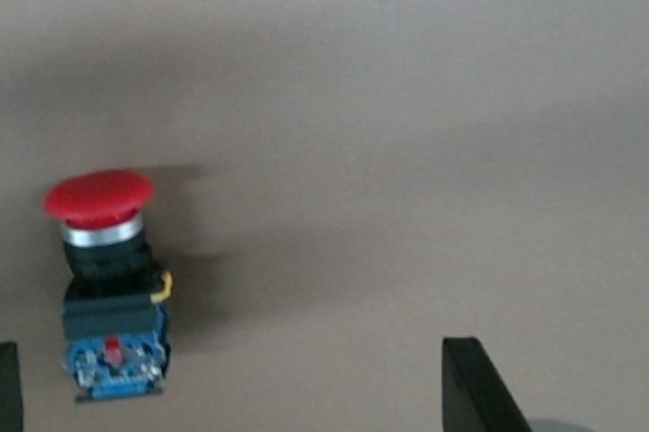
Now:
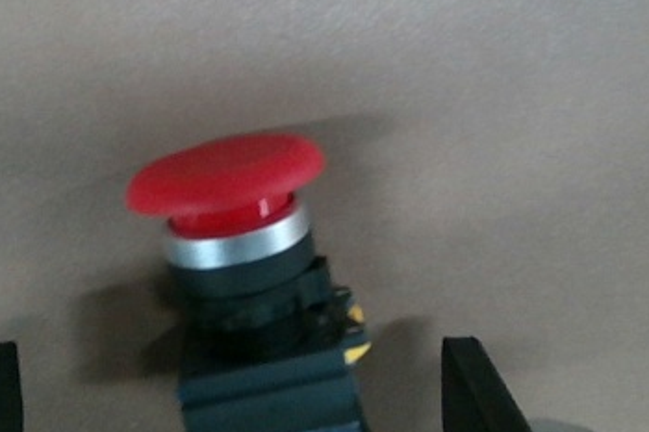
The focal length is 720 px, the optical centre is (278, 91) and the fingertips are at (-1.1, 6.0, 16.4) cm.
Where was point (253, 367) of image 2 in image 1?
[102, 298]
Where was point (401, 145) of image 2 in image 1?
[208, 184]
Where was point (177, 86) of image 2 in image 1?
[79, 137]
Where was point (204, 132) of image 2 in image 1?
[95, 165]
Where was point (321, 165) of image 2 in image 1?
[155, 194]
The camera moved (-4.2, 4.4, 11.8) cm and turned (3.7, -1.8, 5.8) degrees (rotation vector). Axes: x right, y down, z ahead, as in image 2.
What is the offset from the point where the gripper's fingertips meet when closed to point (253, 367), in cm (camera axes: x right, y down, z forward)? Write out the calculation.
Match in image 1: (102, 298)
Lens distortion: small
With the camera's turn undone = (102, 298) rotated by (-3.7, 1.8, -5.8) degrees = (147, 364)
Disparity in x = 147 - 253 = -106 px
Pixels from centre = 147 - 278 = -131 px
Depth = (focal length * move right - pixels from centre * move ahead) / disparity = (720 * (-4.2) - (-131) * 11.8) / (-106) = (-3024 - (-1545.8)) / (-106) = -1478.2 / (-106) = 13.9 cm
Right of the camera = (x - centre x) * depth / focal length = (253 - 278) * 13.9 / 720 = -0.5 cm
Down from the camera = (y - centre y) * depth / focal length = (367 - 91) * 13.9 / 720 = 5.3 cm
From the fingertips = (right, down, depth) - fingertips = (-0.5, 5.3, 13.9) - (-1.1, 6.0, 16.4) = (0.6, -0.7, -2.5) cm
Between the fingers? yes
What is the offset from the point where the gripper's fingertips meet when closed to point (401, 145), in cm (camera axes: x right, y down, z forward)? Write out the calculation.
Match in image 1: (208, 184)
Lens distortion: small
With the camera's turn undone = (208, 184) rotated by (-3.7, 1.8, -5.8) degrees = (242, 237)
Disparity in x = 242 - 401 = -159 px
Pixels from centre = 242 - 278 = -36 px
Depth = (focal length * move right - pixels from centre * move ahead) / disparity = (720 * (-4.2) - (-36) * 11.8) / (-159) = (-3024 - (-424.8)) / (-159) = -2599.2 / (-159) = 16.3 cm
Right of the camera = (x - centre x) * depth / focal length = (401 - 278) * 16.3 / 720 = 2.8 cm
Down from the camera = (y - centre y) * depth / focal length = (145 - 91) * 16.3 / 720 = 1.2 cm
From the fingertips = (right, down, depth) - fingertips = (2.8, 1.2, 16.3) - (-1.1, 6.0, 16.4) = (3.9, -4.8, -0.1) cm
Between the fingers? no
